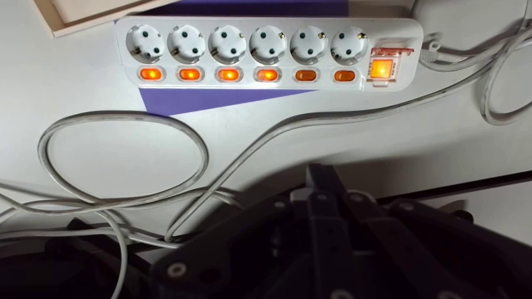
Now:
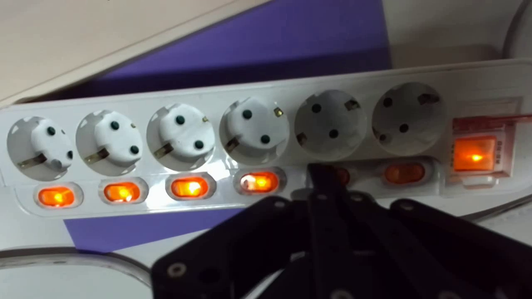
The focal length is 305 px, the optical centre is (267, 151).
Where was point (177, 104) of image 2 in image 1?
[225, 25]
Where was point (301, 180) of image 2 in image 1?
[290, 76]
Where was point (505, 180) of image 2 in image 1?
[393, 83]
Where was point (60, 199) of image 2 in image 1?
[153, 75]
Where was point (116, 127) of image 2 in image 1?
[185, 35]
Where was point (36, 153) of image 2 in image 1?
[135, 47]
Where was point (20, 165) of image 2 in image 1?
[131, 52]
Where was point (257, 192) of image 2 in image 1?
[265, 80]
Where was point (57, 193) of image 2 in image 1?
[152, 72]
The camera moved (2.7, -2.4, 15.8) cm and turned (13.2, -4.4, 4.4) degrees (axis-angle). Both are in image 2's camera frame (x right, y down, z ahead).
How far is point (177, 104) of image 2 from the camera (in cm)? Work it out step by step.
In image 1: (225, 25)
Lens distortion: small
With the camera's turn undone = (225, 25) rotated by (-13.2, 4.4, -4.4) degrees = (244, 104)
Disparity in x = 244 - 177 = 67 px
Pixels from centre = 244 - 267 = -23 px
Depth = (focal length * move right - pixels from centre * move ahead) / disparity = (305 * 2.7 - (-23) * 15.8) / 67 = (823.5 - (-363.4)) / 67 = 1186.9 / 67 = 17.7 cm
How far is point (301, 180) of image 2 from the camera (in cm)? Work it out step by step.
In image 1: (290, 76)
Lens distortion: small
With the camera's turn undone = (290, 76) rotated by (-13.2, 4.4, -4.4) degrees = (310, 145)
Disparity in y = 145 - 180 = -35 px
Pixels from centre = 145 - 151 = -6 px
Depth = (focal length * move down - pixels from centre * move ahead) / disparity = (305 * (-2.4) - (-6) * 15.8) / (-35) = (-732 - (-94.8)) / (-35) = -637.2 / (-35) = 18.2 cm
